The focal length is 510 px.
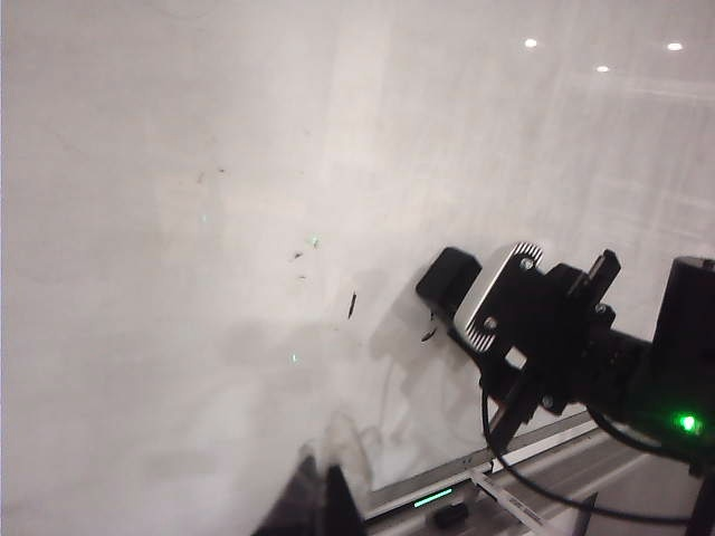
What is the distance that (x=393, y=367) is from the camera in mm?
406

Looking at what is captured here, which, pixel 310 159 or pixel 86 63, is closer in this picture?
pixel 86 63

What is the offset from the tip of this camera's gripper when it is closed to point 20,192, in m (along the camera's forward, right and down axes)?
(0.130, -0.143, -0.072)

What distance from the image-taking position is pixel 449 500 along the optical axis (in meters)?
0.503

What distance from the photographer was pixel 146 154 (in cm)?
24.7

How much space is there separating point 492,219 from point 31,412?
0.329 meters

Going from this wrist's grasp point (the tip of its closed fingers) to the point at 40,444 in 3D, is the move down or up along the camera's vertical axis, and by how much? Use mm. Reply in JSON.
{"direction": "down", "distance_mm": 55}

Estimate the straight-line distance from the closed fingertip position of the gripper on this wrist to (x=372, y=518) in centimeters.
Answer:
41.2

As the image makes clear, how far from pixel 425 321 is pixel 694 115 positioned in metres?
0.369

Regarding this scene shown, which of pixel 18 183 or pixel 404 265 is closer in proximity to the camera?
pixel 18 183

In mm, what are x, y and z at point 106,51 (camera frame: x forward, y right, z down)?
(223, -114, -95)

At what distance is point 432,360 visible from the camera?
43.0 cm

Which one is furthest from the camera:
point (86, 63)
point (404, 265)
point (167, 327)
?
point (404, 265)

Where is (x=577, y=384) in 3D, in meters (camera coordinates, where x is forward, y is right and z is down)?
(0.331, 0.137, 0.075)

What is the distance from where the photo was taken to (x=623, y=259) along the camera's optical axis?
546 mm

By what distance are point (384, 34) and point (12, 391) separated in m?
0.274

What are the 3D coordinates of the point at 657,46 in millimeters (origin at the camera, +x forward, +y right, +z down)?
(444, 254, -195)

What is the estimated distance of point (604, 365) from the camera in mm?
320

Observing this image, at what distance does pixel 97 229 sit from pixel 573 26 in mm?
352

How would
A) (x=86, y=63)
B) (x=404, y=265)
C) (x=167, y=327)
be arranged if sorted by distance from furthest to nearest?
(x=404, y=265)
(x=167, y=327)
(x=86, y=63)

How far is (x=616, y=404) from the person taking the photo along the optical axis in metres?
0.313

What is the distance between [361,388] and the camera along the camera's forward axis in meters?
0.393

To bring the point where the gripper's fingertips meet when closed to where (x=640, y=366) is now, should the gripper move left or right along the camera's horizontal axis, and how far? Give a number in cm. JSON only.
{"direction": "right", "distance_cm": 17.3}

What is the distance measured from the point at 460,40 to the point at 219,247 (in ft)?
0.656

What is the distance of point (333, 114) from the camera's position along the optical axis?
29.5 centimetres

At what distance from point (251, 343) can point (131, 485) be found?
0.361ft

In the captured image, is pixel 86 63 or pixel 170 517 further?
pixel 170 517
